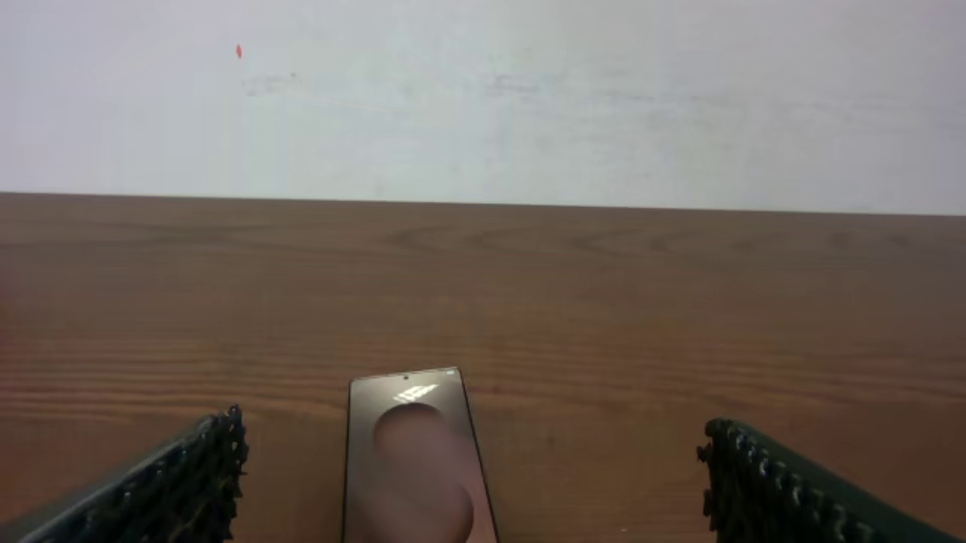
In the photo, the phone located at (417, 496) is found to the left of the gripper.
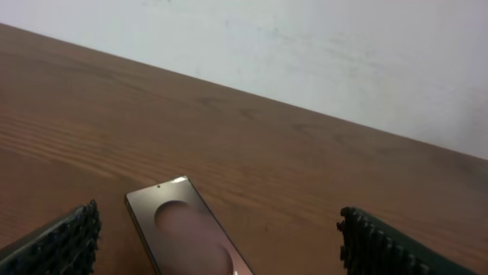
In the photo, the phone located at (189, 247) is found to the left of the gripper.
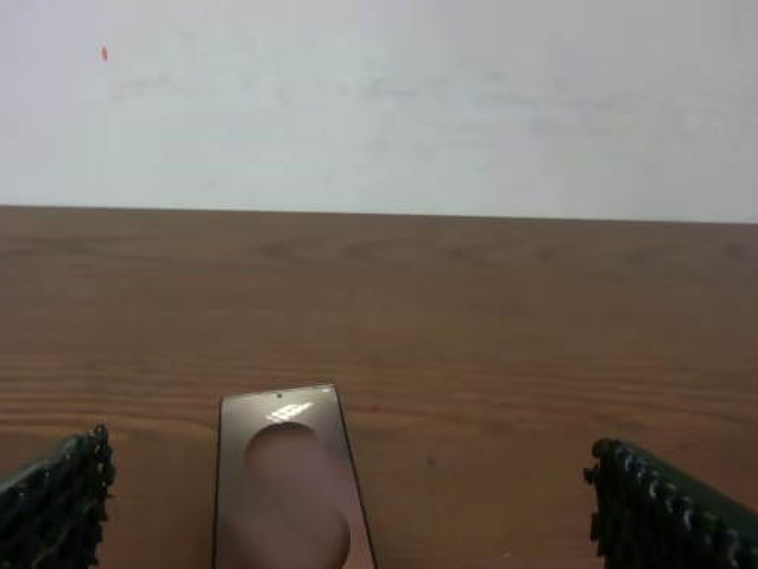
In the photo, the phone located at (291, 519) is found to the left of the gripper.
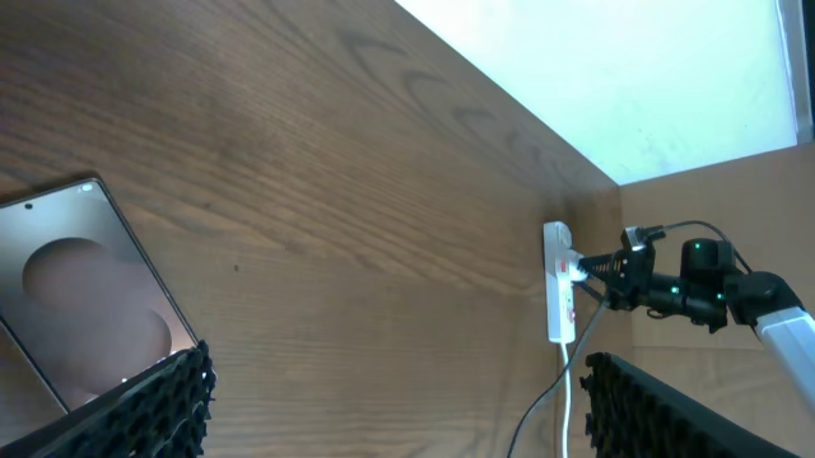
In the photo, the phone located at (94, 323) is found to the left of the gripper.
